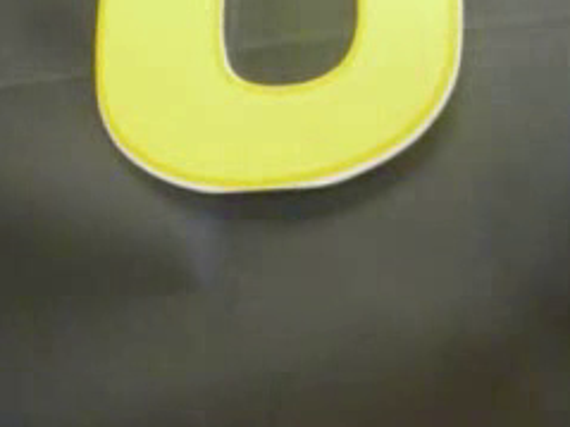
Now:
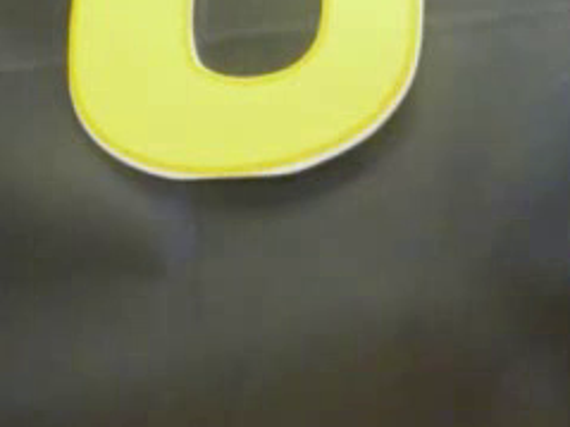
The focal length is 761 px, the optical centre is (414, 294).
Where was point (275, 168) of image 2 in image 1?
[312, 179]
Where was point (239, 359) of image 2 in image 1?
[279, 377]
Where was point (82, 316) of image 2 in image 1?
[114, 334]
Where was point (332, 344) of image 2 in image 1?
[375, 361]
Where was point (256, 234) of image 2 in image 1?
[294, 248]
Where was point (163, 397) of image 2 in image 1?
[199, 417]
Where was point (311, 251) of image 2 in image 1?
[352, 265]
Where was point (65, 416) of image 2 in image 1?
out of view
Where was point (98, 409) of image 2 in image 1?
out of view
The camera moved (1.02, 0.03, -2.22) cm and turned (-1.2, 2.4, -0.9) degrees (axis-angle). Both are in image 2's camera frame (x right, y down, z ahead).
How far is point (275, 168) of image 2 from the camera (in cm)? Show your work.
In image 1: (312, 179)
Lens distortion: too large to triangulate
Estimated depth ≈ 57.5 cm
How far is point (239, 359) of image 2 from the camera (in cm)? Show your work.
In image 1: (279, 377)
Lens distortion: too large to triangulate
Estimated depth ≈ 59.5 cm
